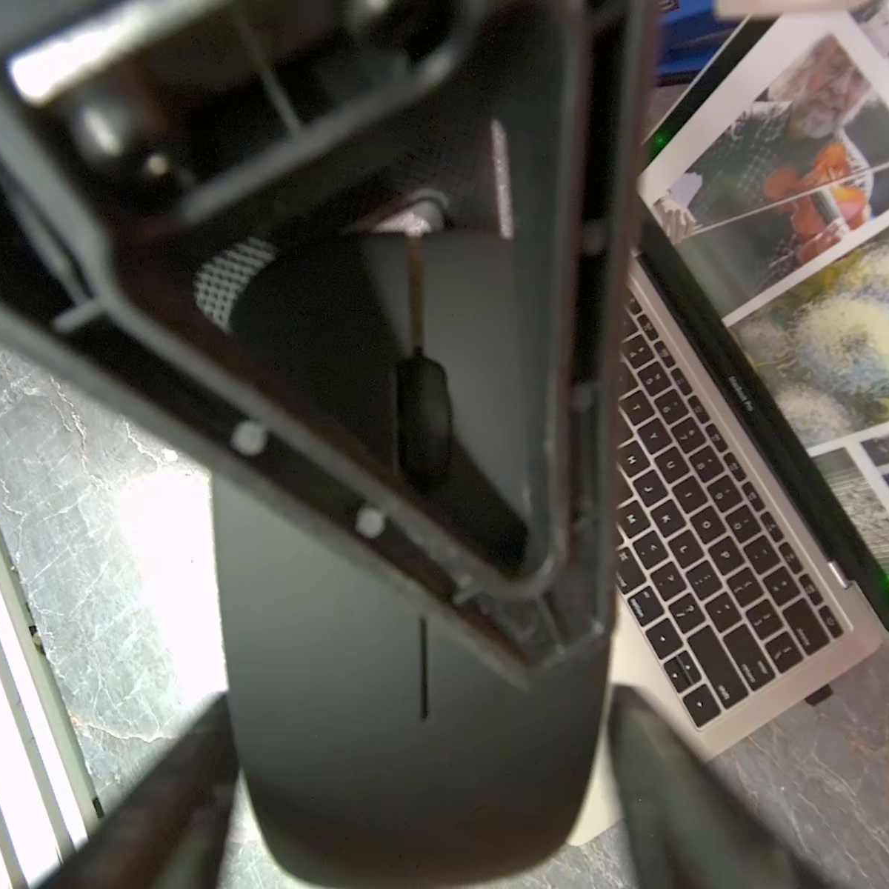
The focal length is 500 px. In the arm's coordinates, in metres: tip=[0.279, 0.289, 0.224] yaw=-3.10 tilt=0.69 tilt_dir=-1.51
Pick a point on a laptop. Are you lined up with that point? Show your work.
Laptop: pixel (880, 368)
Spot straight below the gripper: (422, 717)
Gap right in the image ≈ 0.226 m
Gap up in the image ≈ 0.116 m
Image right, in the arm's axes = (cos(yaw), sin(yaw)) = (cos(-3.10), sin(-3.10)) = (-0.999, -0.042)
Image up, in the arm's axes = (-sin(yaw), cos(yaw)) = (0.042, -0.999)
Move = gap right × image right + gap up × image up = 0.226 × (-0.999, -0.042) + 0.116 × (0.042, -0.999) = (-0.221, -0.125) m
Target = tip + move = (0.279, 0.289) + (-0.221, -0.125) = (0.058, 0.164) m
Distance to move = √((-0.221)² + (-0.125)²) = 0.254 m
Lined up (within 0.02 m)? 0.254 ≥ 0.02, so no
